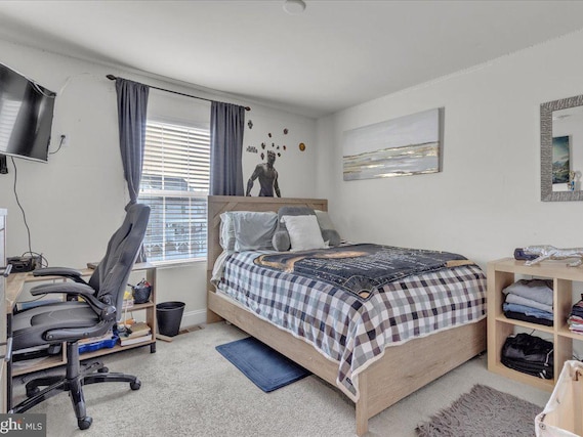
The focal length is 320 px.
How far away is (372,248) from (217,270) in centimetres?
155

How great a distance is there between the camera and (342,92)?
350cm

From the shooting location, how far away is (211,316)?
3390 millimetres

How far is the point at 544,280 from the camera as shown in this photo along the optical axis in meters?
2.29

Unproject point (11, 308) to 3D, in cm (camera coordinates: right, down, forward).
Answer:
(-137, 44, 162)

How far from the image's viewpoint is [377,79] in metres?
3.13

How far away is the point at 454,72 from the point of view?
293cm

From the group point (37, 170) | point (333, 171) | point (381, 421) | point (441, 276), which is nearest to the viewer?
point (381, 421)

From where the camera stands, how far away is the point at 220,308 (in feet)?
10.5

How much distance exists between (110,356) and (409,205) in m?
3.08

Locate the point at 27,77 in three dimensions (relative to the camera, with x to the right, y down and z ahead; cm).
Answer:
(-190, -102, 238)

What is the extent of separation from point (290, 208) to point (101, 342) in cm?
206

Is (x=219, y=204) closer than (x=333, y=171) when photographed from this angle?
Yes

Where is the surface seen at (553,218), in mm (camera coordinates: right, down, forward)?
(1997, 0, 2353)

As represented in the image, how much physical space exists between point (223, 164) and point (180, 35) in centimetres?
141

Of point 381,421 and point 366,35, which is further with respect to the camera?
point 366,35

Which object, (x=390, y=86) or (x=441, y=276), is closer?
(x=441, y=276)

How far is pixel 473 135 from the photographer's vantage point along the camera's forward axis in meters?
2.84

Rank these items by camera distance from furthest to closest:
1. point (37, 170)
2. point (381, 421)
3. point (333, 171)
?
point (333, 171) → point (37, 170) → point (381, 421)

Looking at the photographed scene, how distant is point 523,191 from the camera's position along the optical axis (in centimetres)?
252

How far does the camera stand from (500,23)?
2136 mm

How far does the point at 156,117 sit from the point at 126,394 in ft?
7.96

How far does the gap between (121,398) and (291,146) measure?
3.22 m
